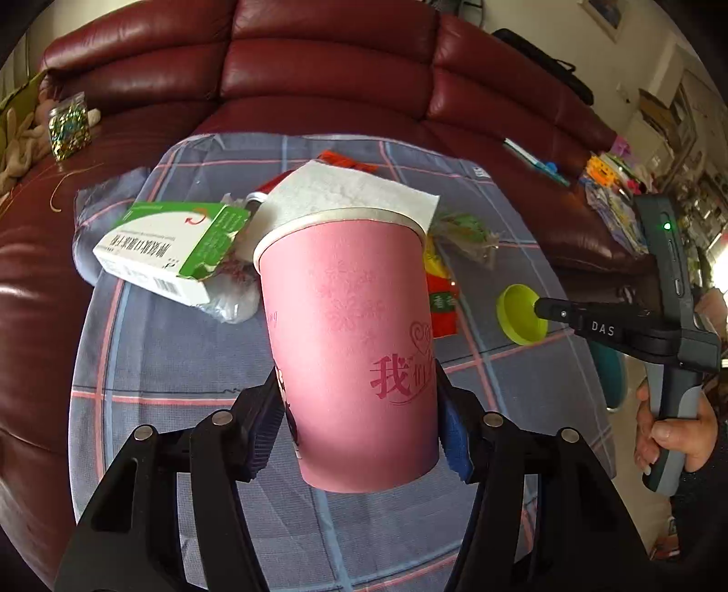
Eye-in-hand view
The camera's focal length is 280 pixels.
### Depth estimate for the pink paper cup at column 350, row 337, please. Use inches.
about 3.2in

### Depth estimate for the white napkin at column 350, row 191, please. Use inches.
about 9.1in

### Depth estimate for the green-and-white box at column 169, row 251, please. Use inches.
about 6.9in

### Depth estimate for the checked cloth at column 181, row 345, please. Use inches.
about 7.7in

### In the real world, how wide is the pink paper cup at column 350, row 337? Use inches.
about 2.1in

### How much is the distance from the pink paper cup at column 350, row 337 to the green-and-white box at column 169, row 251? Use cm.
about 17.4cm

